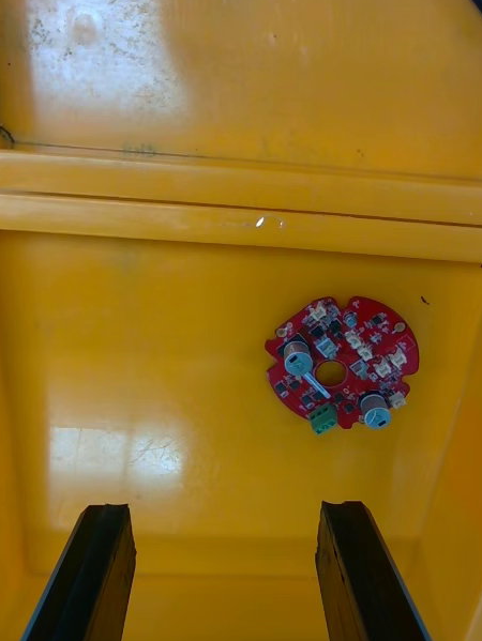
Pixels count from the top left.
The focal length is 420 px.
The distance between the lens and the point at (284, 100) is 8.6 inches.
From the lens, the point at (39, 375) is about 10.3 inches away.
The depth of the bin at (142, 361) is 10.4 inches.
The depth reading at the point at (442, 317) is 10.5 inches.
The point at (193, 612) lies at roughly 12.1 inches from the camera.
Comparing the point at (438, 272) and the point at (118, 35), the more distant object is the point at (438, 272).
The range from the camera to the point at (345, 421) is 11.0 inches.
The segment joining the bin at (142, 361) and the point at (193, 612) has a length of 7.7 inches.
